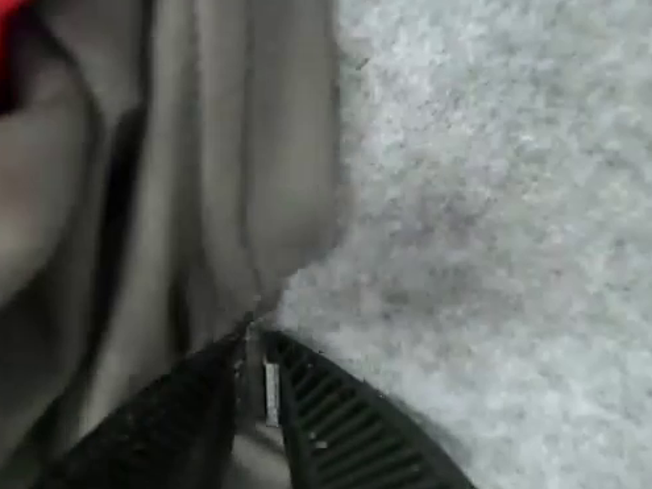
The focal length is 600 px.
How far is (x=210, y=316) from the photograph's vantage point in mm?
124

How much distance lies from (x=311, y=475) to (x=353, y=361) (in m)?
0.05

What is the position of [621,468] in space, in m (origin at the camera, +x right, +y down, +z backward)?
(0.072, 0.055, -0.153)

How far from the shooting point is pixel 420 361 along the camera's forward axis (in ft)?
0.45

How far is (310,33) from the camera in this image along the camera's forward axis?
0.10 meters

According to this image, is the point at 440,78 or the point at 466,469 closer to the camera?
the point at 440,78

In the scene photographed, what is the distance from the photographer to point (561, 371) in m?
0.14

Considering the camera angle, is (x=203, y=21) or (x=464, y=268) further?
(x=464, y=268)

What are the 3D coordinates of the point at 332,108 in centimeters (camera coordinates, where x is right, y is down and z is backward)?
(0.1, -2.5, -10.9)

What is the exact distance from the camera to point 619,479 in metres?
0.15

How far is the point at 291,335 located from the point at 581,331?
0.06 meters

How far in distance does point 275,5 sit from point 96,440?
75 millimetres

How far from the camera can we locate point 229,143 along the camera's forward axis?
10.7 cm

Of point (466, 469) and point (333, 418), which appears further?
point (466, 469)

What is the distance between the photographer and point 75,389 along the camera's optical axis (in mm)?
122

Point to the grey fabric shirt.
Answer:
(181, 169)

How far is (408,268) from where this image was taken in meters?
0.13

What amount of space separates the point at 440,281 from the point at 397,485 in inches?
2.06
